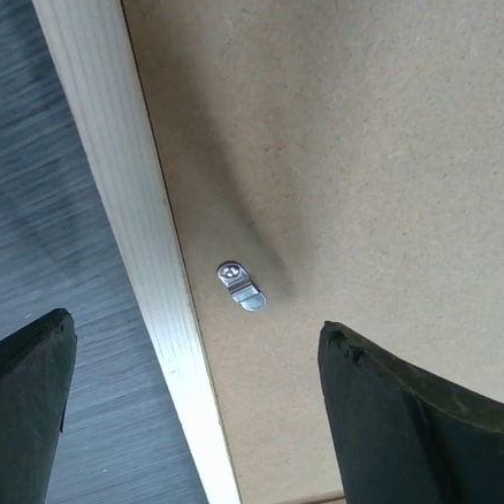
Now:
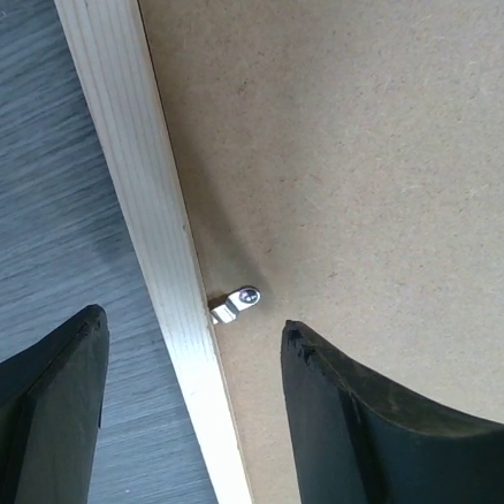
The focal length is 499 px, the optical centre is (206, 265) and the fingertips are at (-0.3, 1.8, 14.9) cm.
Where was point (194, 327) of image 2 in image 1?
[175, 305]
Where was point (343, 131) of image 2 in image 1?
[331, 96]
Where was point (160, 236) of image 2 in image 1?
[137, 211]
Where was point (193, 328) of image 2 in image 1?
[174, 306]
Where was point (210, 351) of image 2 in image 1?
[191, 328]
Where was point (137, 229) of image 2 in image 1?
[112, 205]
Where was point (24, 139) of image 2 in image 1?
out of view
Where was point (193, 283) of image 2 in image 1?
[174, 258]
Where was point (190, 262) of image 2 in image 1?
[169, 238]
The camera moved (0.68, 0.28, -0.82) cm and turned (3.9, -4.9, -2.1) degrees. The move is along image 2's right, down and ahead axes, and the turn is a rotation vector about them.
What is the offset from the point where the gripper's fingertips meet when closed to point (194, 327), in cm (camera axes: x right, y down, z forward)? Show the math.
Same point in image 1: (175, 305)
Lens distortion: small
Without the rotation = (175, 305) rotated by (-3.9, 4.9, 2.1) degrees = (216, 339)
Shift in x = 216 − 194 = 22 px
Pixels from centre = 216 − 206 = 10 px
Depth = (focal length × move right − pixels from centre × move ahead) / shift = (499 × 0.68 − 10 × (-0.82)) / 22 = (339.32 − (-8.2)) / 22 = 347.52 / 22 = 15.8 cm
Right of the camera = (x − centre x) × depth / focal length = (194 − 206) × 15.8 / 499 = -0.4 cm
Down from the camera = (y − centre y) × depth / focal length = (327 − 265) × 15.8 / 499 = 2.0 cm
Offset = (right, down, depth) − fingertips = (-0.4, 2.0, 15.8) − (-0.3, 1.8, 14.9) = (-0.1, 0.2, 0.9) cm
If I closed now, would that point be between the fingertips? yes
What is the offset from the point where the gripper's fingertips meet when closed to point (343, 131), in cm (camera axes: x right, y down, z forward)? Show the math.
Same point in image 1: (331, 96)
Lens distortion: small
Without the rotation = (331, 96) rotated by (-3.9, 4.9, 2.1) degrees = (380, 135)
Shift in x = 380 − 343 = 37 px
Pixels from centre = 380 − 206 = 174 px
Depth = (focal length × move right − pixels from centre × move ahead) / shift = (499 × 0.68 − 174 × (-0.82)) / 37 = (339.32 − (-142.68)) / 37 = 482 / 37 = 13.0 cm
Right of the camera = (x − centre x) × depth / focal length = (343 − 206) × 13.0 / 499 = 3.6 cm
Down from the camera = (y − centre y) × depth / focal length = (131 − 265) × 13.0 / 499 = -3.5 cm
Offset = (right, down, depth) − fingertips = (3.6, -3.5, 13.0) − (-0.3, 1.8, 14.9) = (3.9, -5.3, -1.9) cm
If I closed now, would that point be between the fingertips? no
